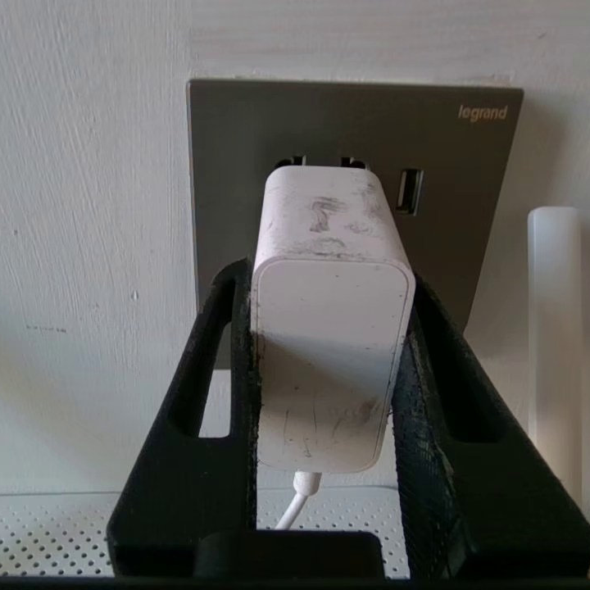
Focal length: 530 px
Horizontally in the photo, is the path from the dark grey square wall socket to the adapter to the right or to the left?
Left
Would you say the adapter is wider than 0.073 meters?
No
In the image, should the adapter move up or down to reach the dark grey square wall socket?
Up
